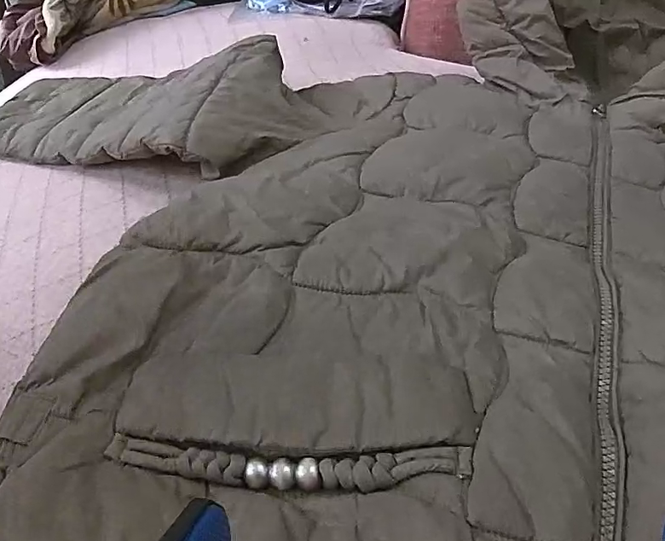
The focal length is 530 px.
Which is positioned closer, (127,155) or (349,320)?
(349,320)

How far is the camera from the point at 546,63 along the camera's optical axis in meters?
0.447

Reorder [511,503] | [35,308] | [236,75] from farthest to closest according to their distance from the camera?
[236,75] > [35,308] > [511,503]

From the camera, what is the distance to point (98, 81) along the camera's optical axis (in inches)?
21.08

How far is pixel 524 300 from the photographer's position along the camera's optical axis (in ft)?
0.800

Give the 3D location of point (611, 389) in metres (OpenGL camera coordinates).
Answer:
(0.120, -0.050, -0.200)

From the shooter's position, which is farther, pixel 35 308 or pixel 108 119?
pixel 108 119

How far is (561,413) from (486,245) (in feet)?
0.372

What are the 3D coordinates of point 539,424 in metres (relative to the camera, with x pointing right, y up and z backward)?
(0.078, -0.058, -0.183)

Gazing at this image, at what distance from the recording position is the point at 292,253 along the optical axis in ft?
0.885

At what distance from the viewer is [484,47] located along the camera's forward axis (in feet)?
1.532

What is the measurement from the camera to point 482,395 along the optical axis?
0.195 m

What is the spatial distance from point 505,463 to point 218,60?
14.54 inches

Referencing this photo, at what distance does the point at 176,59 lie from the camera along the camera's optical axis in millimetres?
609

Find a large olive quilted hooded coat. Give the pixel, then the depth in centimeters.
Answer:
(455,309), 23.6 centimeters

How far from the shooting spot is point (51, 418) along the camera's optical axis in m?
0.197

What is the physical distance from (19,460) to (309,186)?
0.219m

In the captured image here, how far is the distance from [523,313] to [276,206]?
0.145 meters
